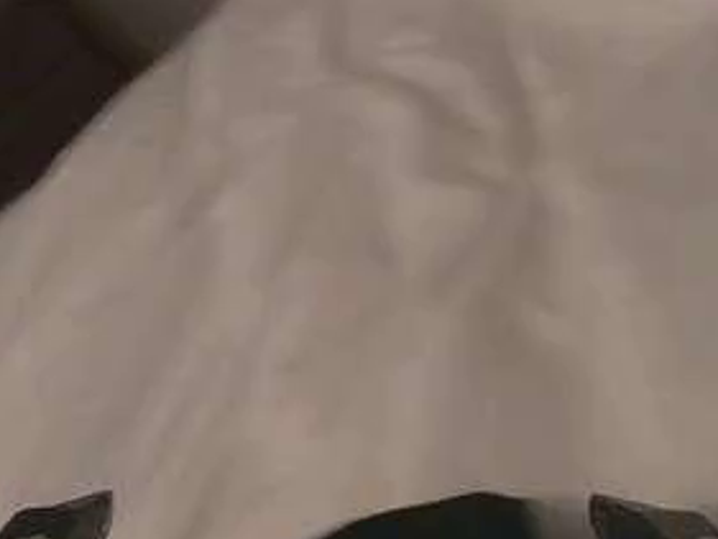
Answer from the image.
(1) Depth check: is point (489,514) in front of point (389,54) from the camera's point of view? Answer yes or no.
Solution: Yes.
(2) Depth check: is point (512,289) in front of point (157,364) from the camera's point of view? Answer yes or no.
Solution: Yes.
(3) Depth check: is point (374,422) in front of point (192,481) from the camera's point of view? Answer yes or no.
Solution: Yes.
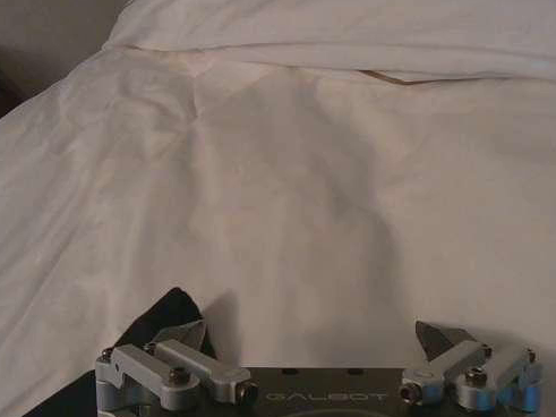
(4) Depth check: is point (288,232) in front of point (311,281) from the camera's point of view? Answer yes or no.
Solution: No.
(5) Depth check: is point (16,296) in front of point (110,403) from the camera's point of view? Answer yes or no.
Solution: No.
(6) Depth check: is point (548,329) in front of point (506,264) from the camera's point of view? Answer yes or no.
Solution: Yes.
